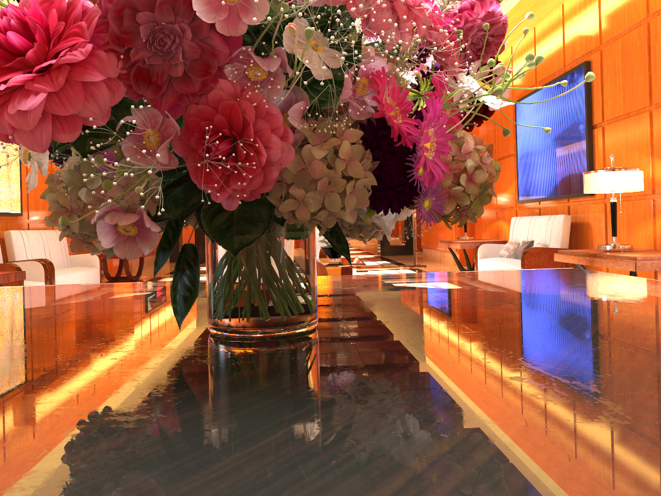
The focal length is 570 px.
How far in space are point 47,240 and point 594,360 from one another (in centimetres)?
829

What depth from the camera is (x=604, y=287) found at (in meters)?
1.10

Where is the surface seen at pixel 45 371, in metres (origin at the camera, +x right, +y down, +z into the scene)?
(-0.27, 0.14, 0.54)

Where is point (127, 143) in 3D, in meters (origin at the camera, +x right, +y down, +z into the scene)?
(-0.19, -0.07, 0.52)

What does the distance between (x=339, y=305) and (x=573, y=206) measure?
6354mm

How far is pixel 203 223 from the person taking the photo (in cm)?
56

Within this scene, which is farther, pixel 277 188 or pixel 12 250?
pixel 12 250

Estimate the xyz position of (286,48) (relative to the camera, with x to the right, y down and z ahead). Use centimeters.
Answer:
(-4, -15, 49)

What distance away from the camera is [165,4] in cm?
47

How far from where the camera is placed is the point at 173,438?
359 millimetres

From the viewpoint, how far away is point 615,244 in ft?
15.4

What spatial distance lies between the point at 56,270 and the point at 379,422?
790 cm

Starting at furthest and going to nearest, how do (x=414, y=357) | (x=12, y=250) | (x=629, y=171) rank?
1. (x=12, y=250)
2. (x=629, y=171)
3. (x=414, y=357)

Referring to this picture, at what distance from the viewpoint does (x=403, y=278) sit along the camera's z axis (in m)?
1.38

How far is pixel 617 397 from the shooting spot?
42cm

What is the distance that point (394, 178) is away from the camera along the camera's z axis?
2.00 ft

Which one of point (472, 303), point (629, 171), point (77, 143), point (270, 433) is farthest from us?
point (629, 171)

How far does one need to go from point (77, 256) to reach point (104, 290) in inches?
309

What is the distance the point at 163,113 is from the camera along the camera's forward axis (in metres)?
0.52

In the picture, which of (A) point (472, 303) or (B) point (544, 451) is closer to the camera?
(B) point (544, 451)

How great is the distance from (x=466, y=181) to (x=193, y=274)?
12.6 inches

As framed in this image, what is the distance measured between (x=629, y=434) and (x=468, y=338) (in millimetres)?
299

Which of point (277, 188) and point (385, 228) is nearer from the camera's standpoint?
point (277, 188)
